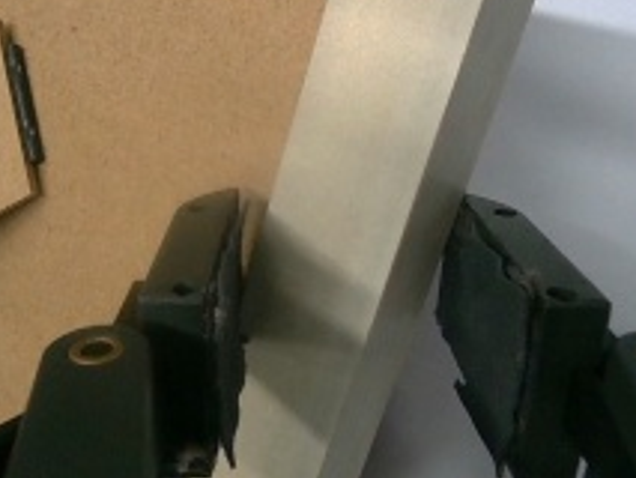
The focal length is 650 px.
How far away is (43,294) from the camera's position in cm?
16.2

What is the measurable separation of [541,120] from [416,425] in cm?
9.0

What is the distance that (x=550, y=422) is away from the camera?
77 millimetres

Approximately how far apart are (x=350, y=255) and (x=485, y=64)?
31mm

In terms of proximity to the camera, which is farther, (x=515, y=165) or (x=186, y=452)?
(x=515, y=165)

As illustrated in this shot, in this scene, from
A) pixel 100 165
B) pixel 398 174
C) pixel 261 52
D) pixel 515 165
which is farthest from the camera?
pixel 515 165

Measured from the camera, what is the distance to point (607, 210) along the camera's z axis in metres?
0.167

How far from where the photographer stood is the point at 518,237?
86 millimetres

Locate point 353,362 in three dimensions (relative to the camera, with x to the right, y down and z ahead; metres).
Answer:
(0.005, 0.017, 0.092)

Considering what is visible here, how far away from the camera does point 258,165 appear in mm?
110

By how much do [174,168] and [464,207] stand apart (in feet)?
0.197

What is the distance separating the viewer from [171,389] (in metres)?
0.074

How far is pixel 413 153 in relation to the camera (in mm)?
86

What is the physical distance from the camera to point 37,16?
0.162 meters

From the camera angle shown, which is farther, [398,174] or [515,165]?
[515,165]

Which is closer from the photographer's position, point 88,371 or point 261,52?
point 88,371

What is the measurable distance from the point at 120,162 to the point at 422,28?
0.081m

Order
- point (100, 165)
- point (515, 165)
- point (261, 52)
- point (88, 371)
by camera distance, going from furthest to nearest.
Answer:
point (515, 165), point (100, 165), point (261, 52), point (88, 371)

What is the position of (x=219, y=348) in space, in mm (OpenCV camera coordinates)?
(-12, 13, 75)

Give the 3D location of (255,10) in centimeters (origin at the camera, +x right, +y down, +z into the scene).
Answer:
(-1.1, -3.9, 10.9)

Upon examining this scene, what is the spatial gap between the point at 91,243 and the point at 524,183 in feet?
0.371

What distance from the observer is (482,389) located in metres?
0.087
